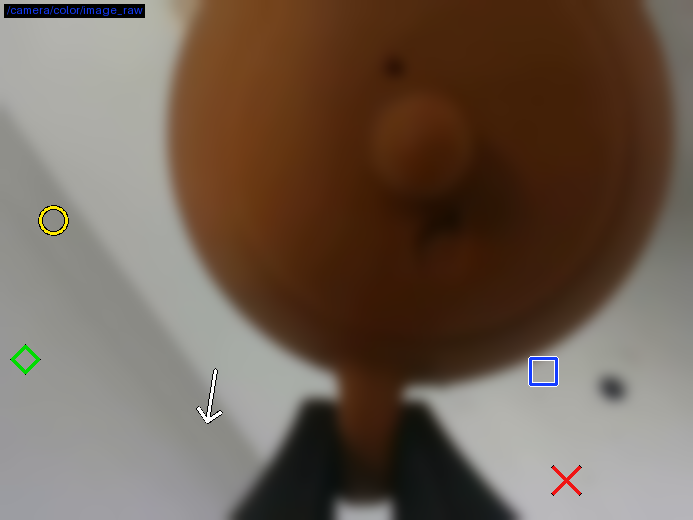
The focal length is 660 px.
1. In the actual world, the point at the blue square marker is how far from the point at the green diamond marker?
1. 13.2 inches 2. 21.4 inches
1
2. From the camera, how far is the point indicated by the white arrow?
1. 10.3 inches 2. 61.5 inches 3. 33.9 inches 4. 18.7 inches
4
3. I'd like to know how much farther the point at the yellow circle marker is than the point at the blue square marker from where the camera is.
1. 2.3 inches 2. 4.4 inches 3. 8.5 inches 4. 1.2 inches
3
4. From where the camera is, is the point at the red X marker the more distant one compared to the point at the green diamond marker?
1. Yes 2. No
2
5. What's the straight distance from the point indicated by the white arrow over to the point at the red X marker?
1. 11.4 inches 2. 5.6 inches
1
